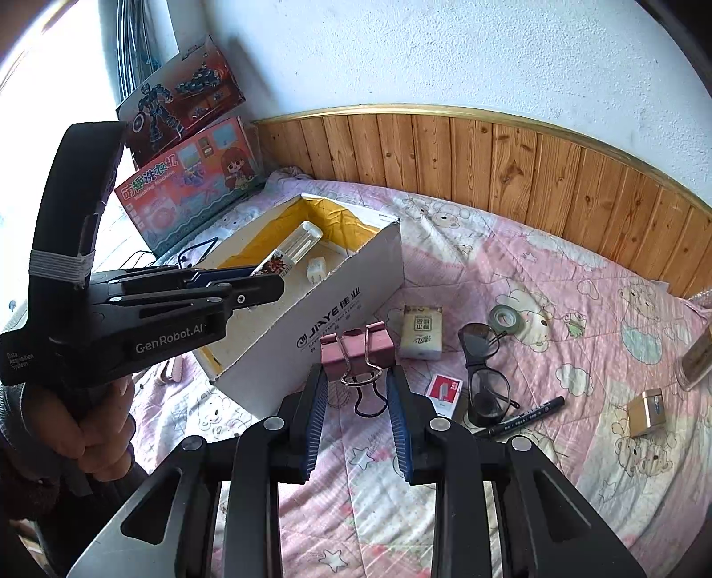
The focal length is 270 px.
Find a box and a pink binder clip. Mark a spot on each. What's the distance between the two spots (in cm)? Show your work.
Box: pixel (184, 187), depth ≈ 69.8 cm
Pink binder clip: pixel (352, 354), depth ≈ 11.5 cm
Gap in the image plane ≈ 67.4 cm
Depth gap = 69.8 - 11.5 = 58.3 cm
Distance = √(gap in the image plane² + depth gap²) = √(67.4² + 58.3²) = 89.1 cm
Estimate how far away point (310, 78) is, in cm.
54.6
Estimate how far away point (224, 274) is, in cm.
17.0
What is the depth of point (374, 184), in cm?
70.0
